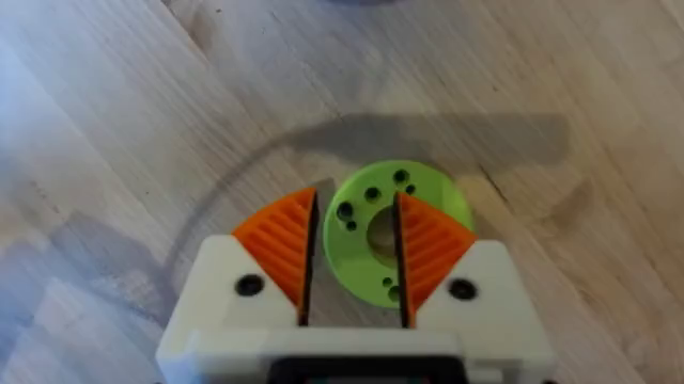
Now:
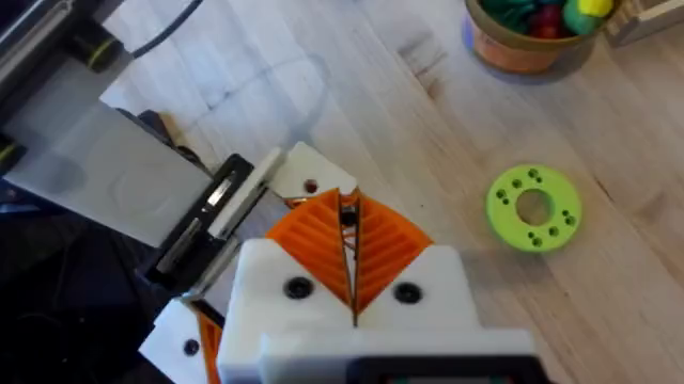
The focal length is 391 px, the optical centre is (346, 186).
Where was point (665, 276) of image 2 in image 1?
[581, 310]
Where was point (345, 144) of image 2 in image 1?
[60, 145]
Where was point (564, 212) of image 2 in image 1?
hidden
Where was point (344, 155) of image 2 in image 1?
[62, 164]
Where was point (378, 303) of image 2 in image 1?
on the gripper
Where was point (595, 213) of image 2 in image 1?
[482, 225]
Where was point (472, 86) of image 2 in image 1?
[269, 15]
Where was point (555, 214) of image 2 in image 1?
hidden
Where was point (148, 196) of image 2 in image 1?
out of view
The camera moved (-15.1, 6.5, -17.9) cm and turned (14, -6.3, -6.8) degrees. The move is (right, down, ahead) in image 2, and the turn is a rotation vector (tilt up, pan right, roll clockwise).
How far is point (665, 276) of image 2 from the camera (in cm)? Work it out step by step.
Match in image 1: (581, 310)
Lens distortion: small
Corrected for the turn = (581, 310) rotated by (-14, 6.3, 6.8) degrees = (655, 481)
Parallax in y = 481 - 276 = 205 px
Pixels from centre = 481 - 186 = 295 px
Depth = (focal length * move down - pixels from centre * move ahead) / parallax = (391 * 6.5 - 295 * (-17.9)) / 205 = (2541.5 - (-5280.5)) / 205 = 7822 / 205 = 38.2 cm
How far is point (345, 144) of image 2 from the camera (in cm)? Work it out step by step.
Match in image 1: (60, 145)
Lens distortion: small
Corrected for the turn = (60, 145) rotated by (-14, 6.3, 6.8) degrees = (123, 212)
Parallax in x = 123 - 345 = -222 px
Pixels from centre = 123 - 346 = -223 px
Depth = (focal length * move right - pixels from centre * move ahead) / parallax = (391 * (-15.1) - (-223) * (-17.9)) / (-222) = (-5904.1 - 3991.7) / (-222) = -9895.8 / (-222) = 44.6 cm
